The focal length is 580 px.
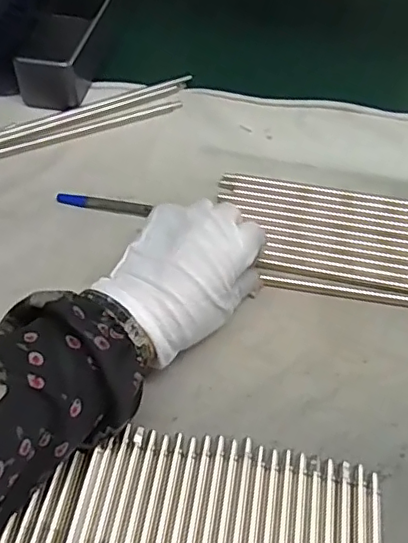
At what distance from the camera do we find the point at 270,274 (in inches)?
16.13

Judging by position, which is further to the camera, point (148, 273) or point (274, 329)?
point (274, 329)

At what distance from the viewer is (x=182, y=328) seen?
342 mm

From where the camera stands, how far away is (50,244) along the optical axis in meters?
0.436

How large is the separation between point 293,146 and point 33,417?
1.060 feet

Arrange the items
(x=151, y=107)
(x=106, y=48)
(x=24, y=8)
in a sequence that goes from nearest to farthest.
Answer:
(x=24, y=8) < (x=151, y=107) < (x=106, y=48)

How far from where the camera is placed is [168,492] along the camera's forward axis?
1.063 ft

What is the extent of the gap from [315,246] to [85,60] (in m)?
0.518

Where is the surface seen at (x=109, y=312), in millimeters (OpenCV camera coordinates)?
(-52, 22, 321)

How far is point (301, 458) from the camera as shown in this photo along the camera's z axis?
335 millimetres

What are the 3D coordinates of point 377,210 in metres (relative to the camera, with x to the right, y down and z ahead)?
(0.137, -0.048, 0.451)

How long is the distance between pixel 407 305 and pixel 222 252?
0.143 meters

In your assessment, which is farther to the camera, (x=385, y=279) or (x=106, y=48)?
(x=106, y=48)

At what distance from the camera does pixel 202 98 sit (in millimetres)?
534

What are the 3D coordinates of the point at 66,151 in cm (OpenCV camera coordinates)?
(-11.9, -10.4, 50.1)

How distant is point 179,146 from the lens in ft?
1.630

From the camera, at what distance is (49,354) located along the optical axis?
0.293 metres

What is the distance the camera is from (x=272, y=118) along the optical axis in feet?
1.700

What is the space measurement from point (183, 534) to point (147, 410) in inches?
2.87

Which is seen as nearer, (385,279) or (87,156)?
(385,279)

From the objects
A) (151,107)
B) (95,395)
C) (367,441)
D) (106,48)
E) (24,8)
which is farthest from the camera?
(106,48)

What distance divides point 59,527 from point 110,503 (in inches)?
1.10

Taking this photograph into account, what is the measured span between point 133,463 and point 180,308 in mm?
91
